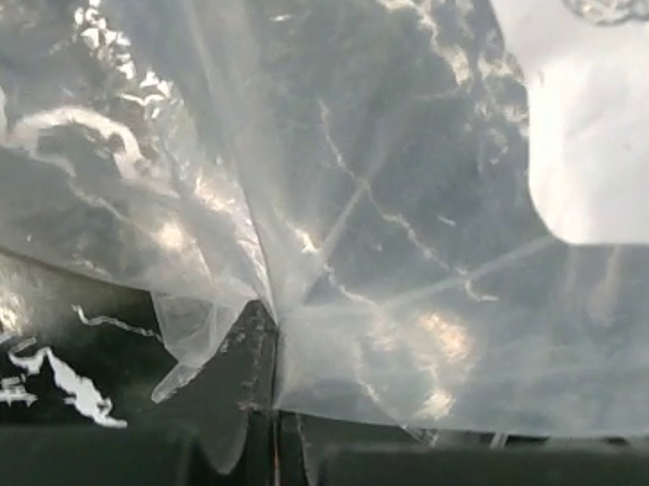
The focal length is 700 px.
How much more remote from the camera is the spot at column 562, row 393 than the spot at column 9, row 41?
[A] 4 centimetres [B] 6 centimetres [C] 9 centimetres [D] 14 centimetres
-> [C] 9 centimetres
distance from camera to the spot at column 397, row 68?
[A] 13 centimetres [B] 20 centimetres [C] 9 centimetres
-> [B] 20 centimetres
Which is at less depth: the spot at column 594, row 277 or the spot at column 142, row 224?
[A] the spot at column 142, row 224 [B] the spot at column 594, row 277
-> [A] the spot at column 142, row 224
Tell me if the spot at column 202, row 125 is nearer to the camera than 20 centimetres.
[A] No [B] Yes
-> [B] Yes
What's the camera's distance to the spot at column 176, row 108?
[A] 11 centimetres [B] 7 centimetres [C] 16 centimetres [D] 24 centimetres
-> [C] 16 centimetres
